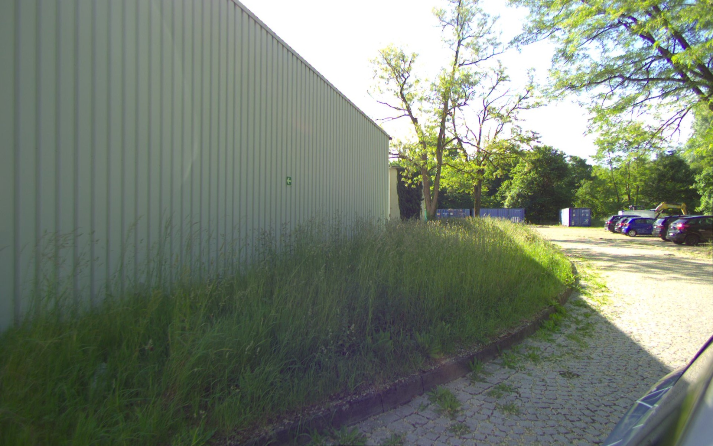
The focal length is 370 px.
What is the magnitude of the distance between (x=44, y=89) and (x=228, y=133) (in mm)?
2746

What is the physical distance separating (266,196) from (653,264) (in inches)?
489

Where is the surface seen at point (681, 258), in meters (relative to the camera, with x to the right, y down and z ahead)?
(11.95, 1.39, 13.34)

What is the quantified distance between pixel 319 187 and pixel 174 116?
4434 millimetres

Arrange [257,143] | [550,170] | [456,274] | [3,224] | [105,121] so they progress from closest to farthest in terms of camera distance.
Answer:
[3,224]
[105,121]
[456,274]
[257,143]
[550,170]

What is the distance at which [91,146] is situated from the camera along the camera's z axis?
14.6ft

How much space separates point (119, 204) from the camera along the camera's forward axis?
476cm

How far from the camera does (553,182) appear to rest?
2601 inches

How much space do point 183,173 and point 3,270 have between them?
2489 millimetres

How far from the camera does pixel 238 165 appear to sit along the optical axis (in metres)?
6.72

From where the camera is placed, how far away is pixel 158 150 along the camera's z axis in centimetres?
526

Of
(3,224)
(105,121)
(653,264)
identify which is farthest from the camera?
(653,264)

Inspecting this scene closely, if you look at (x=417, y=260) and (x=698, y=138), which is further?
(x=698, y=138)

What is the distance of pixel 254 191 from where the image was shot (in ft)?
23.5

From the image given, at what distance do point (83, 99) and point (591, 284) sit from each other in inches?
401

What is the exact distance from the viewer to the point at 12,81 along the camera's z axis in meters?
3.74

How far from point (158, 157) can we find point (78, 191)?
117 cm

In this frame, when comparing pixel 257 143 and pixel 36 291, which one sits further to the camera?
pixel 257 143

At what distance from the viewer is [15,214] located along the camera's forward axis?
379 centimetres

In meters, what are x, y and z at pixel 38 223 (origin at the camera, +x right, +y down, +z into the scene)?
(-3.38, 0.05, 3.98)

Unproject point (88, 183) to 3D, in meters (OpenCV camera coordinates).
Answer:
(-3.17, -0.40, 4.44)

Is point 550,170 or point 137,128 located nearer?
point 137,128

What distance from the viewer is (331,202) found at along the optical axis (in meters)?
10.00
